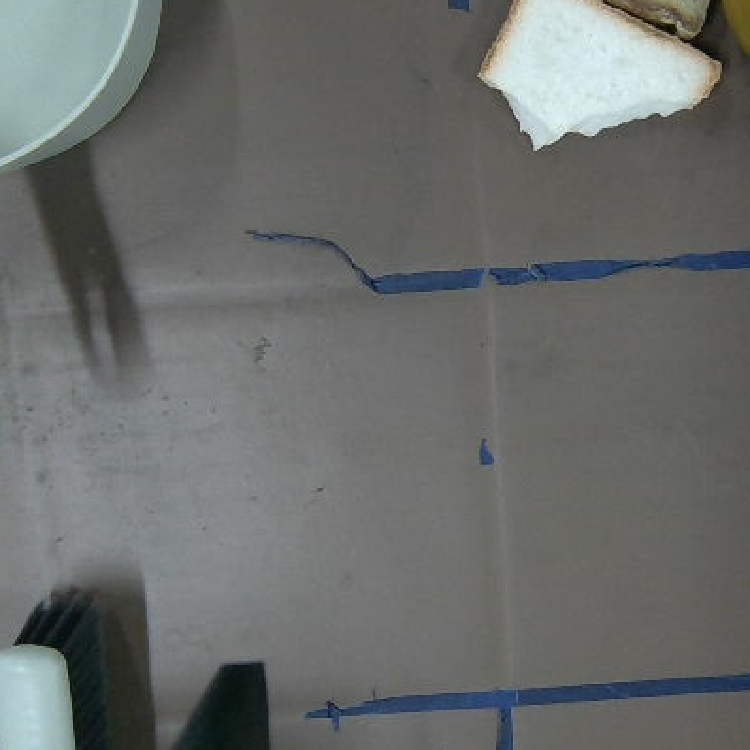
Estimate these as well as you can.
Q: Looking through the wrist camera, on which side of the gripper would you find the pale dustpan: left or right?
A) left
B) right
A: A) left
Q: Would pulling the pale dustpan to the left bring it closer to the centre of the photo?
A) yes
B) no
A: B) no
